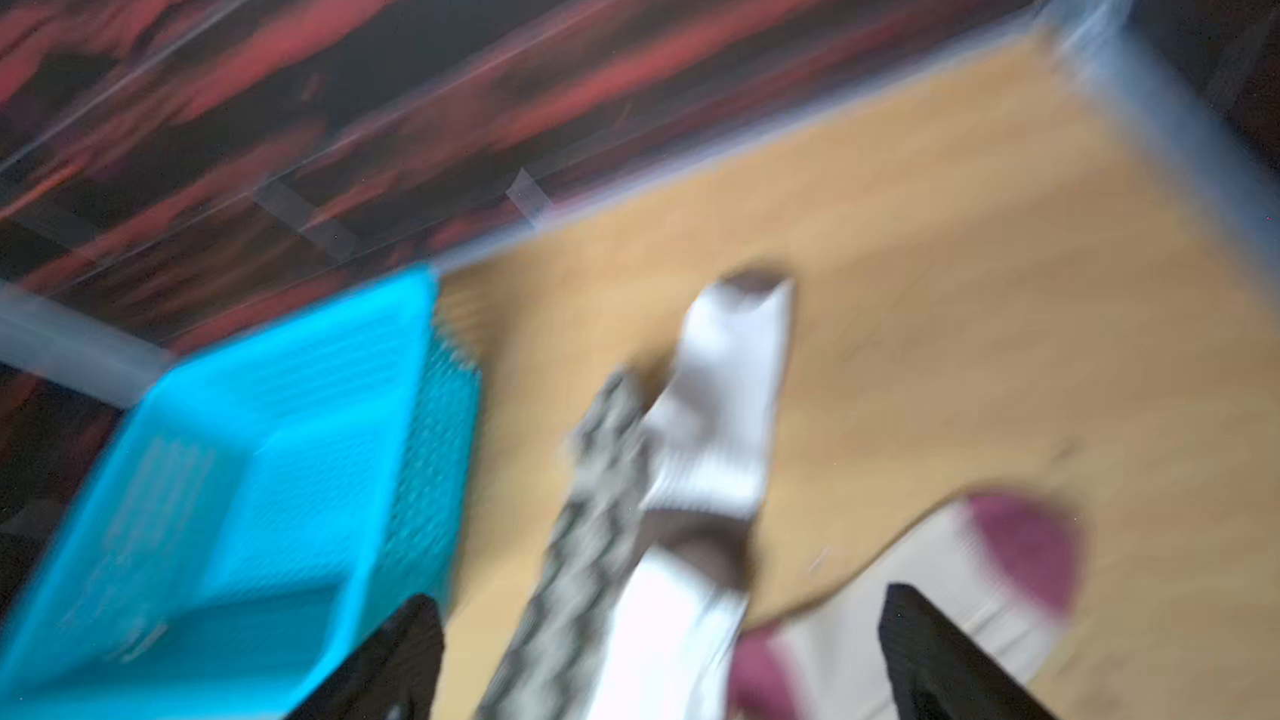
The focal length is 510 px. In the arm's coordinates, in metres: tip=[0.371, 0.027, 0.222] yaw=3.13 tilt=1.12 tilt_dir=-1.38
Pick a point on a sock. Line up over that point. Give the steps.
Sock: pixel (989, 556)
Going straight down, the gripper lands at: (809, 681)
Gap right in the picture ≈ 0.092 m
Gap up in the picture ≈ 0.045 m
Picture right, in the arm's axes = (cos(yaw), sin(yaw)) = (cos(3.13), sin(3.13)) = (-1.000, 0.012)
Picture up, in the arm's axes = (-sin(yaw), cos(yaw)) = (-0.012, -1.000)
Move = gap right × picture right + gap up × picture up = 0.092 × (-1.000, 0.012) + 0.045 × (-0.012, -1.000) = (-0.093, -0.044) m
Target = tip + move = (0.371, 0.027) + (-0.093, -0.044) = (0.278, -0.017) m
Distance to move = √((-0.093)² + (-0.044)²) = 0.103 m
Lined up to begin with (within 0.02 m)? 0.103 ≥ 0.02, so no
